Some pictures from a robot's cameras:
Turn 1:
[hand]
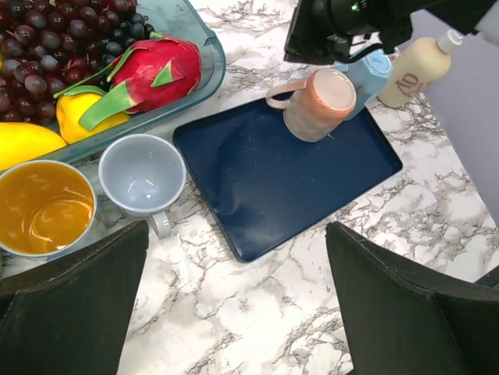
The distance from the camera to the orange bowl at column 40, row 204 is 0.339 m.
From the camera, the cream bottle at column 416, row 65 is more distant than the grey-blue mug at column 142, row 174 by 0.149 m.
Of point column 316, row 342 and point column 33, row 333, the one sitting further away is point column 316, row 342.
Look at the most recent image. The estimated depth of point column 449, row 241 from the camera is 0.561 m.
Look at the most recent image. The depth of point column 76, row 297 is 0.088 m.
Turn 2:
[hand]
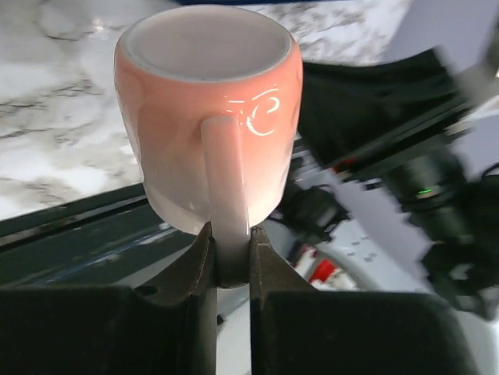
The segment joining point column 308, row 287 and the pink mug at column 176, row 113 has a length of 0.077 m.
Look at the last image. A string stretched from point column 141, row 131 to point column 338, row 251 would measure 0.411 m.
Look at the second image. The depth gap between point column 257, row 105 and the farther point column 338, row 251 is 0.354 m.
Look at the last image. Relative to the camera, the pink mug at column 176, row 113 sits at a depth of 0.115 m.
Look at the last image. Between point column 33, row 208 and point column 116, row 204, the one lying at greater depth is point column 116, row 204.
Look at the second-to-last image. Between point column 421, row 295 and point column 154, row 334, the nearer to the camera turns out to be point column 421, row 295.
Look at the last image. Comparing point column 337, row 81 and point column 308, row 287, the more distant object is point column 337, row 81.
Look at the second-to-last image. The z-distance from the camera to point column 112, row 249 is 0.112 m.
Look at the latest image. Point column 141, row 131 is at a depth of 0.126 m.
